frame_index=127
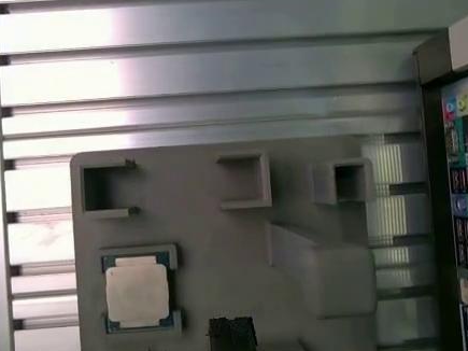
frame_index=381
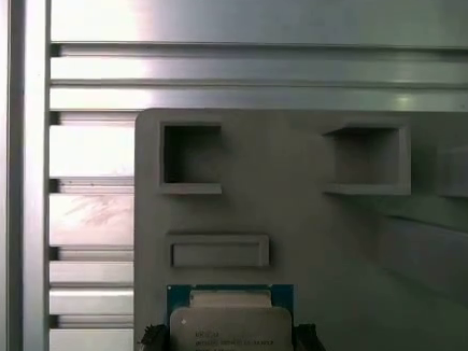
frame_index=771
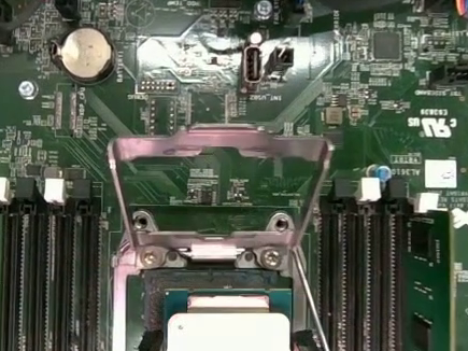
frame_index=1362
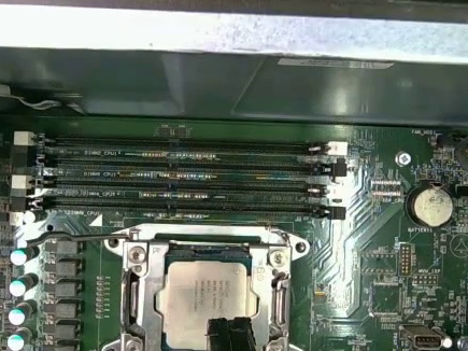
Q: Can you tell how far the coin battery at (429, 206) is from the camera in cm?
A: about 22.4 cm
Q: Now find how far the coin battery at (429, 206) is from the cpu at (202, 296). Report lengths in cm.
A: about 12.4 cm
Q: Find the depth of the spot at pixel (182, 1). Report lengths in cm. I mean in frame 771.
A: about 17.5 cm
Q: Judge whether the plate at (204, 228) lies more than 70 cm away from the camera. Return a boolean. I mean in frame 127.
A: false
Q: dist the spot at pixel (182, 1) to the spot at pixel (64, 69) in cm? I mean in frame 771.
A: about 5.6 cm
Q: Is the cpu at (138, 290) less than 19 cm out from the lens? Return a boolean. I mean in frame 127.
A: false
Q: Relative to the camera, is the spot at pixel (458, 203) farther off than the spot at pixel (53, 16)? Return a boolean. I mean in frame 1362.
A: true
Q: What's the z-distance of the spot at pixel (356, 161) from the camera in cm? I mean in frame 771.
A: about 18.0 cm
